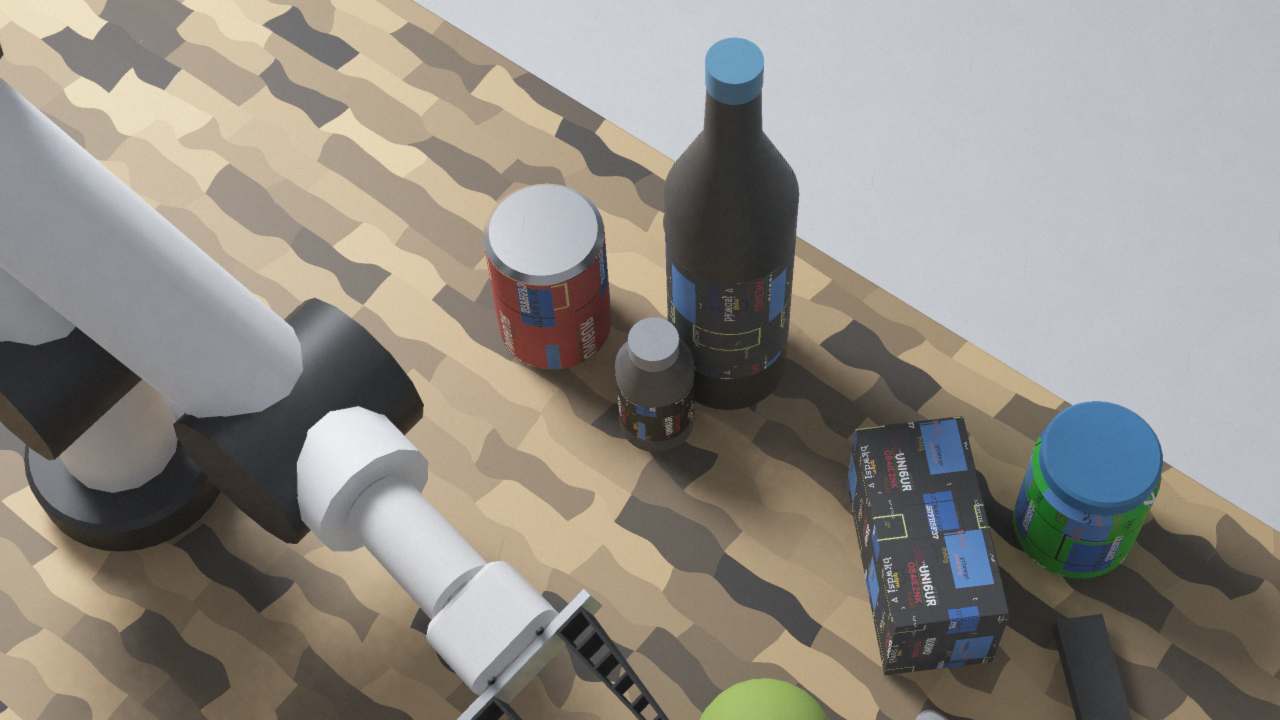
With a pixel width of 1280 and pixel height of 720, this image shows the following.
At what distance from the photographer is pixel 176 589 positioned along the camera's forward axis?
1.13 m

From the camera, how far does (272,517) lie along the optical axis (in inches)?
39.22

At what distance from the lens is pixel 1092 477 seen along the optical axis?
3.396 ft

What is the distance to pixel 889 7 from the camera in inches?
89.52

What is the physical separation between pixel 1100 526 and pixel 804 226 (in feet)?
3.62

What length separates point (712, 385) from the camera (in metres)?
1.15

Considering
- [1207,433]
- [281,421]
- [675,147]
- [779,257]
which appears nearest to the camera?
[281,421]

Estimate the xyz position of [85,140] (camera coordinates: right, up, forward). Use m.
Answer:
(-0.390, 0.155, 1.300)

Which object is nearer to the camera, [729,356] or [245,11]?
[729,356]

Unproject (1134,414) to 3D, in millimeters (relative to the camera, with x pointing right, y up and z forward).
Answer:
(282, -31, 1054)

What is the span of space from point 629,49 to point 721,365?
118.8 cm

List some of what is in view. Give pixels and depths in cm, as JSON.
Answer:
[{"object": "box", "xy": [925, 546], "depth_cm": 104.5}, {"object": "bottle", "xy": [655, 386], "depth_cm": 109.9}]

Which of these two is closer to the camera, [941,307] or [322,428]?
[322,428]

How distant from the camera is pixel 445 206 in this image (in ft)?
4.14

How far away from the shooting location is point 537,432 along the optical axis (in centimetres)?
117.3

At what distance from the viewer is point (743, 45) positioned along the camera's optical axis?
3.087ft

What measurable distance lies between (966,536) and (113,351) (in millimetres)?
478

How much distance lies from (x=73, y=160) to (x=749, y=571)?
46.4cm
